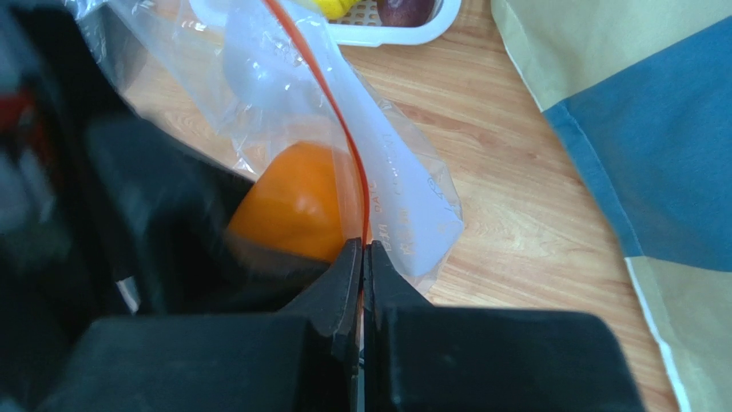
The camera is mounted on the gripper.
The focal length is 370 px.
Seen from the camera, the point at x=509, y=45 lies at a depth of 35.0cm.
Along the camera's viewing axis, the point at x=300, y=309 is 8.0cm out.
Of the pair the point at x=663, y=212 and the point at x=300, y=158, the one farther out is the point at x=663, y=212.
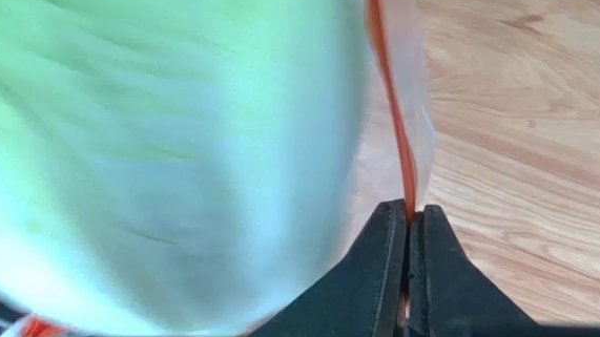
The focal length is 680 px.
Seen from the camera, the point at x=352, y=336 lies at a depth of 7.9cm.
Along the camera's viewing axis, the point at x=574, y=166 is 38.8cm out.
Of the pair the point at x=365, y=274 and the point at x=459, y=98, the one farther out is the point at x=459, y=98.
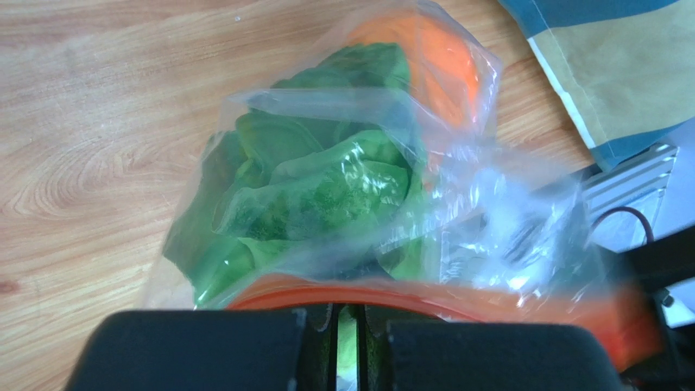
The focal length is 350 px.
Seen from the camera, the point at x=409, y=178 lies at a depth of 13.1cm.
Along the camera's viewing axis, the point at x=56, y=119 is 22.2cm out.
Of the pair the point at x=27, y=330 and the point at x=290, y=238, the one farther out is the point at x=27, y=330.
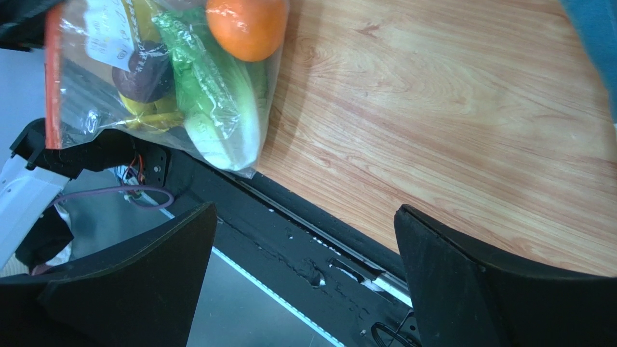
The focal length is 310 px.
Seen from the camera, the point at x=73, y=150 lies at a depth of 42.6cm.
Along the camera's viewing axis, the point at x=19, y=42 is 31.2cm out.
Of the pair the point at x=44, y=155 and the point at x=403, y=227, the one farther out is the point at x=44, y=155.
